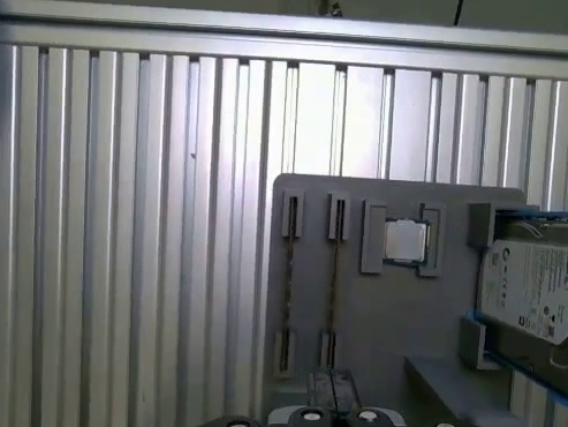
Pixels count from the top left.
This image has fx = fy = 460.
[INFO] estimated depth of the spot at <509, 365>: 310 mm
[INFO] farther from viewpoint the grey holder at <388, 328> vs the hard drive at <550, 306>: the grey holder
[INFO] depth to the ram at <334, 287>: 362 mm
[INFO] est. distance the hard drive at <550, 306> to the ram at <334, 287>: 153 mm
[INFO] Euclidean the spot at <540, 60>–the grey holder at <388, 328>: 254 mm
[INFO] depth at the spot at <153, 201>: 372 mm
